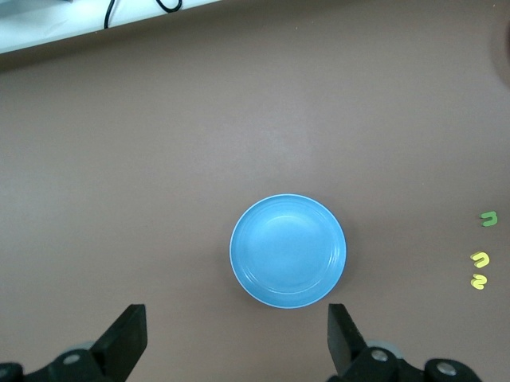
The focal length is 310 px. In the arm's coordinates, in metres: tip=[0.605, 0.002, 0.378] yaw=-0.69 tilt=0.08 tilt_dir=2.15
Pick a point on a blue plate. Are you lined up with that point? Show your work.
Blue plate: at (288, 242)
Going straight down, the gripper lands at: (267, 215)
Offset right in the picture ≈ 0.035 m
Offset up in the picture ≈ -0.047 m
Picture right, in the arm's axes = (cos(yaw), sin(yaw)) = (cos(-0.69), sin(-0.69)) = (0.771, -0.637)
Picture up, in the arm's axes = (-sin(yaw), cos(yaw)) = (0.637, 0.771)
Move = offset right × picture right + offset up × picture up = 0.035 × (0.771, -0.637) + (-0.047) × (0.637, 0.771) = (-0.003, -0.059) m
New position = tip + move = (0.605, 0.002) + (-0.003, -0.059) = (0.602, -0.057) m
Length of the move = √((-0.003)² + (-0.059)²) = 0.059 m
Lined up (within 0.02 m)? 0.059 ≥ 0.02, so no
